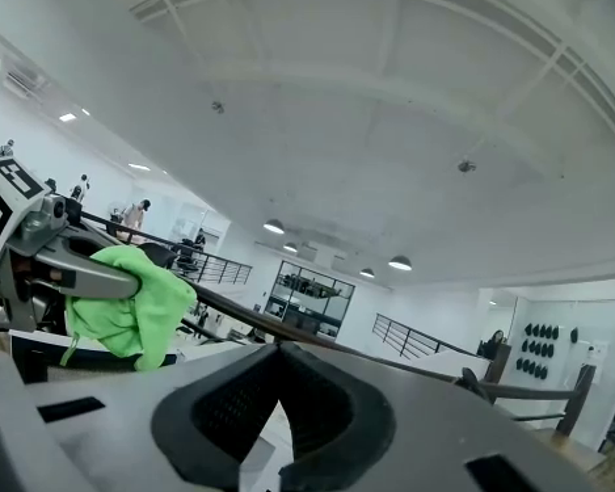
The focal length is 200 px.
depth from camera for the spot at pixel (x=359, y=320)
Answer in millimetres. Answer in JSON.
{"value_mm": 8483}
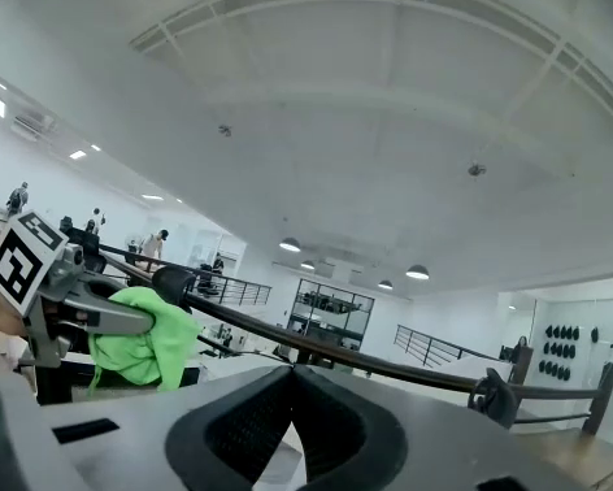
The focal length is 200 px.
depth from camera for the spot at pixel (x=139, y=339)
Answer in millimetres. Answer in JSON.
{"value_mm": 174}
